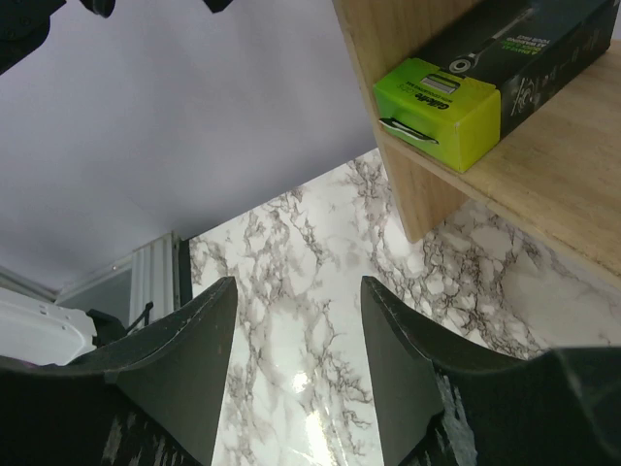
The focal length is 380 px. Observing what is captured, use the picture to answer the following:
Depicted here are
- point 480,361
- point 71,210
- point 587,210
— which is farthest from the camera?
point 71,210

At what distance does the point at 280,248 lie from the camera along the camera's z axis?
0.633 meters

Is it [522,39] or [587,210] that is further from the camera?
[522,39]

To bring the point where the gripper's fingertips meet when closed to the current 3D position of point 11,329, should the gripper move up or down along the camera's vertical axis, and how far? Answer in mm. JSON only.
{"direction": "down", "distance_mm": 77}

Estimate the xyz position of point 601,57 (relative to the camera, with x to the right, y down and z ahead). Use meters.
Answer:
(0.255, -0.157, 0.333)

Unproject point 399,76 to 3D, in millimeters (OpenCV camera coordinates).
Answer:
(75, -139, 331)

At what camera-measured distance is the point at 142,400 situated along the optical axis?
0.067 metres

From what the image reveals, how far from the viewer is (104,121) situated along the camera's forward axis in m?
0.562

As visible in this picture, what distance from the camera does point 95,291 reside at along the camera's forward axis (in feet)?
2.432

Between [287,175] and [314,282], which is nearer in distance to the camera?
[314,282]

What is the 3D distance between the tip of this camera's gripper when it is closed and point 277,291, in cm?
44.4

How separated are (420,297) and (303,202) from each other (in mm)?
275

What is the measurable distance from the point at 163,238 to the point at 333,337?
43.1 centimetres

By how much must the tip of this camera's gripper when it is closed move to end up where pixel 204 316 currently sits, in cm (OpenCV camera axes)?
(-2.4, 0.3, -4.4)

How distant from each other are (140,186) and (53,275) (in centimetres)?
28.8

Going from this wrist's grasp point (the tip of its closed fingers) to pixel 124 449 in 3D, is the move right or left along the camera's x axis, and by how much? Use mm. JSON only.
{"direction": "left", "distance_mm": 27}

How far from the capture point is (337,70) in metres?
0.600

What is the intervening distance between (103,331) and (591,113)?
57.7 centimetres

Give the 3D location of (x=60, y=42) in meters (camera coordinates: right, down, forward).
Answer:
(-0.317, -0.242, 0.473)

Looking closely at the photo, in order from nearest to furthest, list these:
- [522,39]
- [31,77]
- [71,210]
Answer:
[522,39] < [31,77] < [71,210]

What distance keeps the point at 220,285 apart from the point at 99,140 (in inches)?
22.03

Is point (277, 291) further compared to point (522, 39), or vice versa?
point (277, 291)

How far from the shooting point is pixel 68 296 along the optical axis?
2.503 ft

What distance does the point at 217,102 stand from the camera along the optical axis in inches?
23.07

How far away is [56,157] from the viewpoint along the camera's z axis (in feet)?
1.905

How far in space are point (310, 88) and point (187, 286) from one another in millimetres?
393

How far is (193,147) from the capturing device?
2.078 ft
